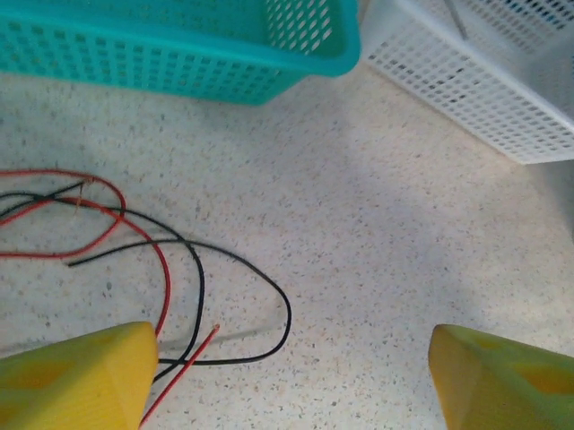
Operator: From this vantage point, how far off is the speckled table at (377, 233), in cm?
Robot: 34.2 cm
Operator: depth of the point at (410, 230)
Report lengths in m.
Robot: 0.359 m
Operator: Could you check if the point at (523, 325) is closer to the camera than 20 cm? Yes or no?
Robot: No
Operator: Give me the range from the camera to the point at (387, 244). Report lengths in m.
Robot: 0.344 m
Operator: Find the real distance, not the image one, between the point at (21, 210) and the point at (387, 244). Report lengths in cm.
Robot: 30.2 cm
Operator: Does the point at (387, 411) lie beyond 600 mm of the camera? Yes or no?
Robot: No
